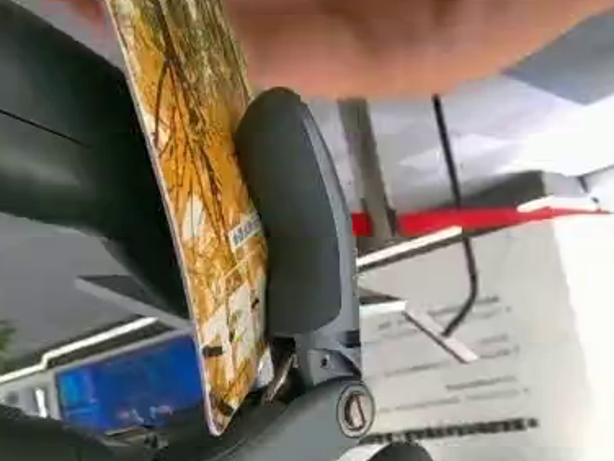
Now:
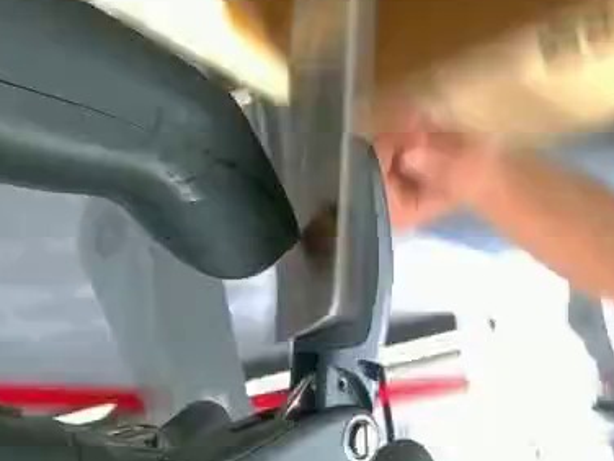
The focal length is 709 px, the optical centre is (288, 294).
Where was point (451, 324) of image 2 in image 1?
[540, 187]
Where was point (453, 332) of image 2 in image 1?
[541, 197]
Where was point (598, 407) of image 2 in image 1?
out of view
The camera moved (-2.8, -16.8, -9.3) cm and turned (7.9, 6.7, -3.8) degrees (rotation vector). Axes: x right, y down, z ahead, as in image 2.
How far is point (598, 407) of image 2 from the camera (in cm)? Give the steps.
In image 1: out of view, so can't triangulate
Depth by eye ~ 331.8 cm
